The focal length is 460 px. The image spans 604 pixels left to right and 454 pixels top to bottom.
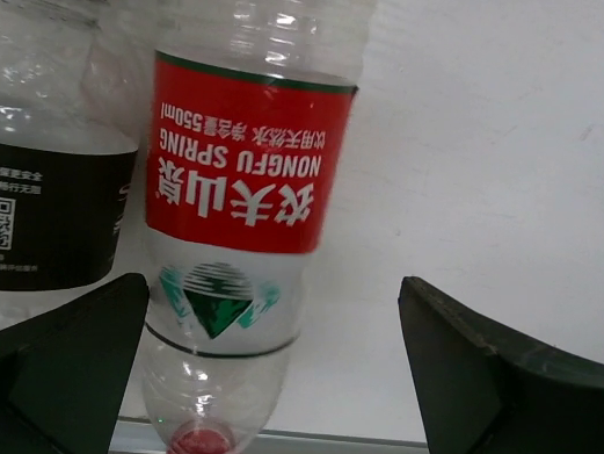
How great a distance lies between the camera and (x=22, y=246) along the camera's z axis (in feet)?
0.401

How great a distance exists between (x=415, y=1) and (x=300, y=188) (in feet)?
0.313

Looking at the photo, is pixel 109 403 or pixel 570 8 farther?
pixel 570 8

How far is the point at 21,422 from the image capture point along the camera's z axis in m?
0.081

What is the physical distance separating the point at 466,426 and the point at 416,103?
136 mm

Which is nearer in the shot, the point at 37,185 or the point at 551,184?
the point at 37,185

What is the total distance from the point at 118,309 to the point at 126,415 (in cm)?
13.3

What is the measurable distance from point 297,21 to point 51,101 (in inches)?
3.22

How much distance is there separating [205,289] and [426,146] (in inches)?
4.63

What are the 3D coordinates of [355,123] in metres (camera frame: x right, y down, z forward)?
(0.022, -0.043, 0.190)

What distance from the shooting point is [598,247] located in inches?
9.75

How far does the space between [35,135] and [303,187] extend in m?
0.073

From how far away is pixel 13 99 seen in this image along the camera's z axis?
4.57 inches

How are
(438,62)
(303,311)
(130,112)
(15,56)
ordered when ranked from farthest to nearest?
1. (303,311)
2. (438,62)
3. (130,112)
4. (15,56)

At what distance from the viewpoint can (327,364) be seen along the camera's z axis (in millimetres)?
242

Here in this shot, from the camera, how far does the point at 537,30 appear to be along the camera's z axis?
19.0 centimetres

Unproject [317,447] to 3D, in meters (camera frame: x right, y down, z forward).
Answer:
(0.009, 0.132, 0.270)

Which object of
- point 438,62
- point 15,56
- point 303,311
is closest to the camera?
point 15,56

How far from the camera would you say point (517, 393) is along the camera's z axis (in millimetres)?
73

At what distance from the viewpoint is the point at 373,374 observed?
253mm

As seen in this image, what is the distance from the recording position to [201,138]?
122mm

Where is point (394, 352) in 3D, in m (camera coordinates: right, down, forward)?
(0.050, 0.068, 0.249)

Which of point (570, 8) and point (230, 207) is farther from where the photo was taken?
point (570, 8)
